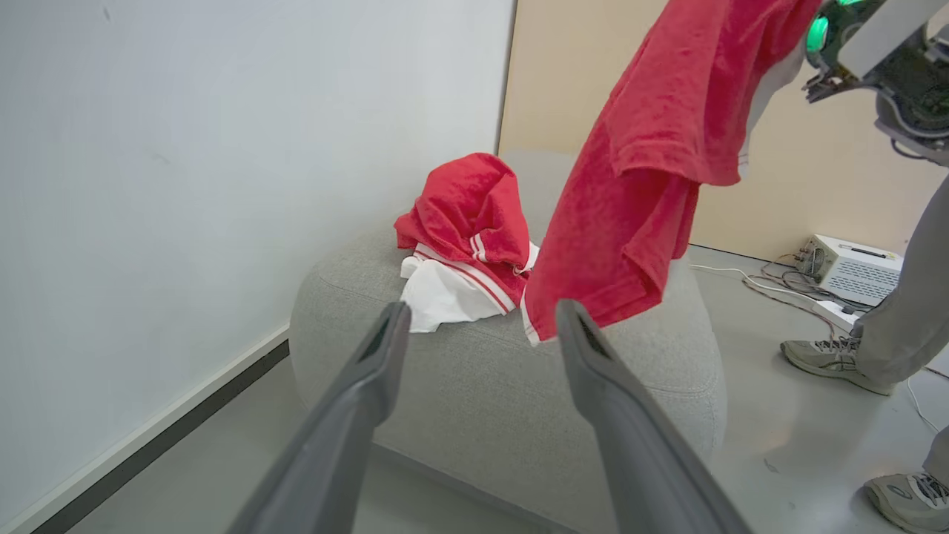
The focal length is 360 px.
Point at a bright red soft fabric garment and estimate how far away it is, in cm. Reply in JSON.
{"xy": [463, 227], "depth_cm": 44.4}
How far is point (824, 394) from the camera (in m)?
0.813
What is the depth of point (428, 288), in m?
0.402
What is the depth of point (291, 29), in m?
0.568
